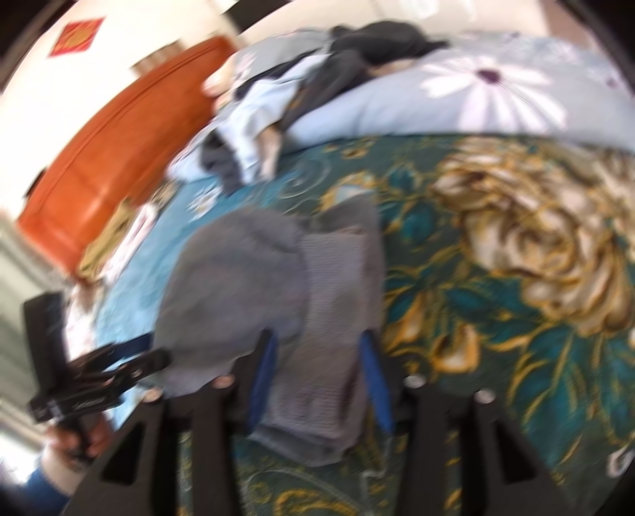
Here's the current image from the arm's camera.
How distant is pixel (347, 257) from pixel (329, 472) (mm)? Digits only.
141
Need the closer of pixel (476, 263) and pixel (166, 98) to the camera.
pixel (476, 263)
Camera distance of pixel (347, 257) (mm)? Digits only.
158
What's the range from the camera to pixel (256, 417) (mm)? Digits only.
69
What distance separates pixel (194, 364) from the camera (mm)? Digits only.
165
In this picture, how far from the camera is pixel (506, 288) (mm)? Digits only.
124
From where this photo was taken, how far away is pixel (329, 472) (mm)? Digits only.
112
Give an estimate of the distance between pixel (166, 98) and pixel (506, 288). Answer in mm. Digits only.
1559
